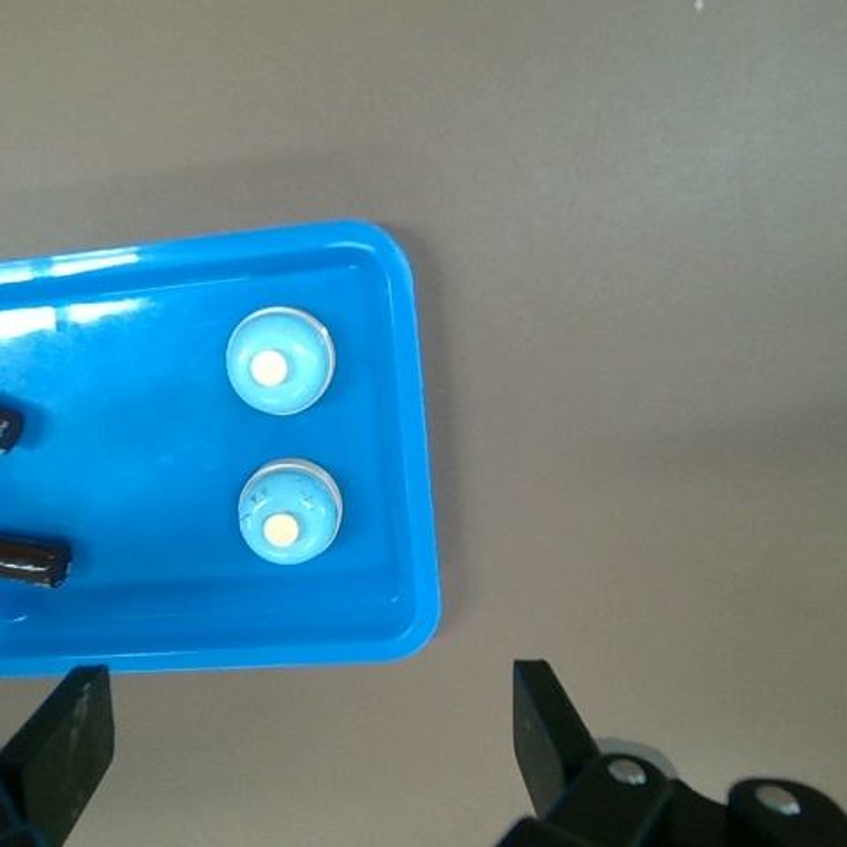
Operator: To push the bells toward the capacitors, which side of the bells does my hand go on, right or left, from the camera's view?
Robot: right
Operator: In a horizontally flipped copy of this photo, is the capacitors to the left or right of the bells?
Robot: right
